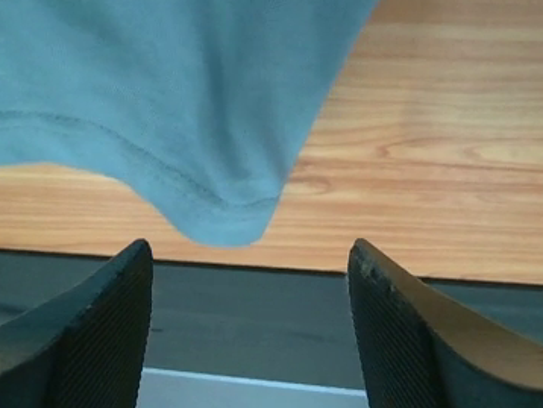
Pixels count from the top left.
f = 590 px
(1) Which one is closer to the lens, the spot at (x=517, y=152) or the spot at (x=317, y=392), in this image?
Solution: The spot at (x=517, y=152) is closer to the camera.
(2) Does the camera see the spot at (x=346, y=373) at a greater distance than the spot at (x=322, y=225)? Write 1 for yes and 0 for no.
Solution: 1
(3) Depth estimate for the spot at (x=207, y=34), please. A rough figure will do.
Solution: About 15 cm.
